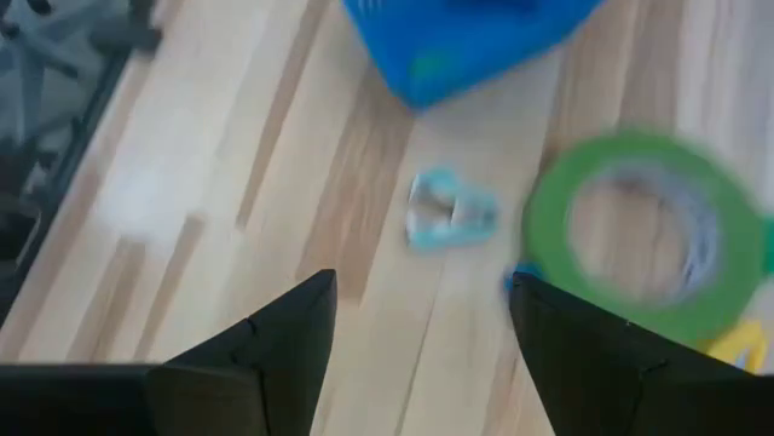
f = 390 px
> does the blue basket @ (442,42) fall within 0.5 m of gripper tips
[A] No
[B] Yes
B
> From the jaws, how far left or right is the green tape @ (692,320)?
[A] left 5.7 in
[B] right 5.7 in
B
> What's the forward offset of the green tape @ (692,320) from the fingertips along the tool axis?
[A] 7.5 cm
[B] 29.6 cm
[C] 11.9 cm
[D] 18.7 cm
A
